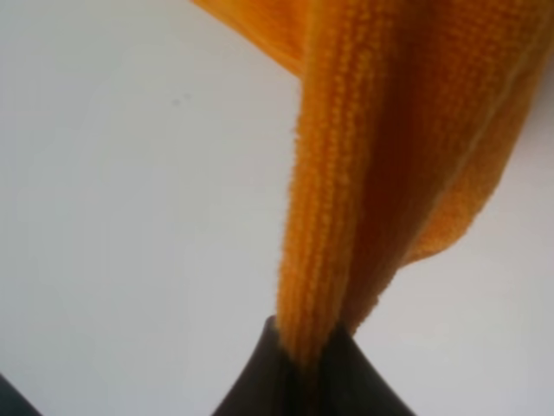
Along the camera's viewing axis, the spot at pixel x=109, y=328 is thirty-eight centimetres out.
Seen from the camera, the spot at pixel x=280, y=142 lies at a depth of twenty-five centimetres.
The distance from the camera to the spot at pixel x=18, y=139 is thirty-seven centimetres.
